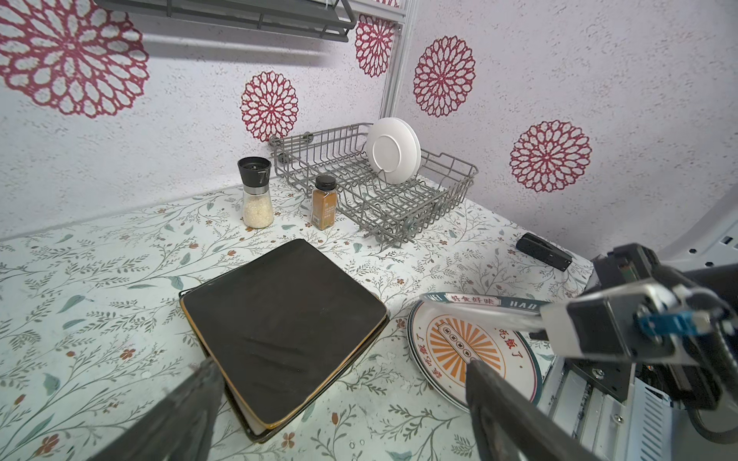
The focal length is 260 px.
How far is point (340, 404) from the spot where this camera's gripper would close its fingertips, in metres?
0.266

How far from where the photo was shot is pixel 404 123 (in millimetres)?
697

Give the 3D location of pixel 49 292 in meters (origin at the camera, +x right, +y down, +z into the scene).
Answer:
(-0.440, 0.089, 0.381)

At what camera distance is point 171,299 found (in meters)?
0.398

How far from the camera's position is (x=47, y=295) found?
376mm

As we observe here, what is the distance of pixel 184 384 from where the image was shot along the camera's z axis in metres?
0.073

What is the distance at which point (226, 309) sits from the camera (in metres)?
0.332

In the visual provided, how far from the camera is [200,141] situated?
2.053 ft

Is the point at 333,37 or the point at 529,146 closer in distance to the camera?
the point at 333,37

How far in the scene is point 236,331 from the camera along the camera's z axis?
0.312 m

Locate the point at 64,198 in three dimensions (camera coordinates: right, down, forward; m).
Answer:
(-0.554, -0.056, 0.506)

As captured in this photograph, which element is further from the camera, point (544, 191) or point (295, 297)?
point (544, 191)

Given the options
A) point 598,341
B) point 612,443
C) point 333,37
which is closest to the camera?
point 598,341

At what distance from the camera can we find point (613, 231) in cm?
61.9

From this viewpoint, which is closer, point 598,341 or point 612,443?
point 598,341

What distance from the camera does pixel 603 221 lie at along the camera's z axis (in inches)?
24.68

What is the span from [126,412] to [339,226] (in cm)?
43.4

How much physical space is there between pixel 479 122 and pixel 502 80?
0.110m

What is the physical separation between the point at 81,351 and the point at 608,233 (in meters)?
1.026

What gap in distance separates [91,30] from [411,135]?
658 millimetres

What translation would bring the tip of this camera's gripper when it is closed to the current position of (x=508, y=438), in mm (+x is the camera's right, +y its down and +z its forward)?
(49, 8, -17)

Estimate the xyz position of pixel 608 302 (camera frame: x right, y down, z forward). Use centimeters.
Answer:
(15.3, 4.1, 15.1)

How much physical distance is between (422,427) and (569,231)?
66.3 centimetres

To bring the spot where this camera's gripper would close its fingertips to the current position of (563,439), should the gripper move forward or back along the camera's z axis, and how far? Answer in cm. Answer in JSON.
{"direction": "back", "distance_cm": 3.5}

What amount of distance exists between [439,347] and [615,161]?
60.0 cm

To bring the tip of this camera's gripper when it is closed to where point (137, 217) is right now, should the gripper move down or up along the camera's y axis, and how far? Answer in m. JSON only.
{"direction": "up", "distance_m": 0.072}

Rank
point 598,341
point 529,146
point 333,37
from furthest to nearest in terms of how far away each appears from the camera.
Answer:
point 529,146, point 333,37, point 598,341
